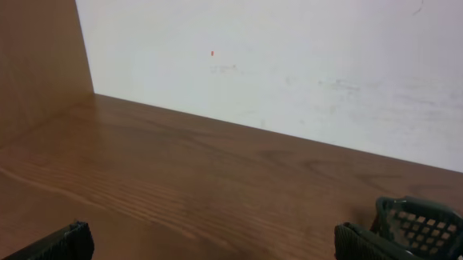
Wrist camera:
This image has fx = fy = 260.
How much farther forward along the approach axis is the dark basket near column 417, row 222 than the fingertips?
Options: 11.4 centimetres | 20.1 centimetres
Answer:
20.1 centimetres
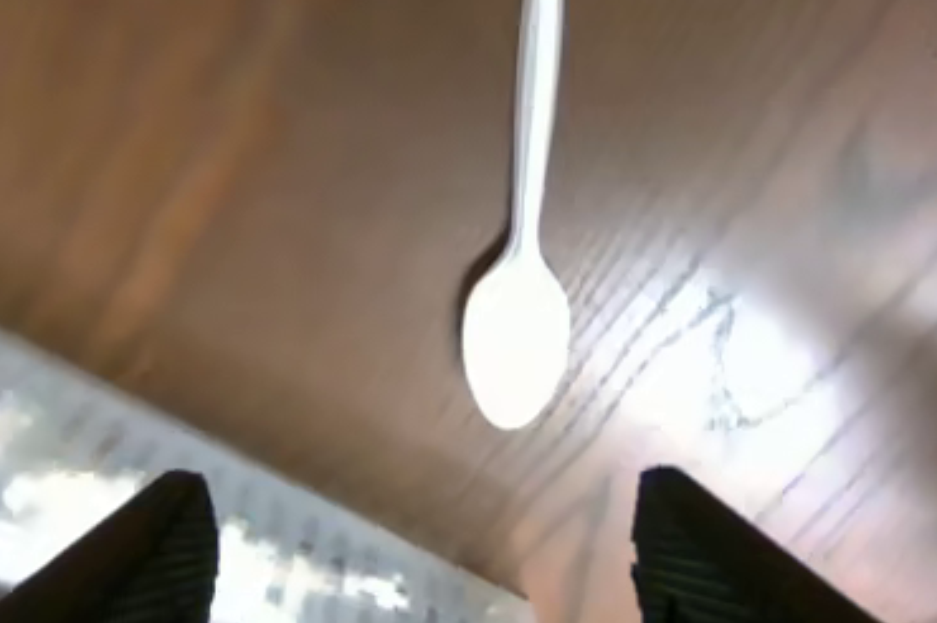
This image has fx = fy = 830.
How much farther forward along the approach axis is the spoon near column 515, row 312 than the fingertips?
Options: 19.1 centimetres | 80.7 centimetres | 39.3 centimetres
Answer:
19.1 centimetres
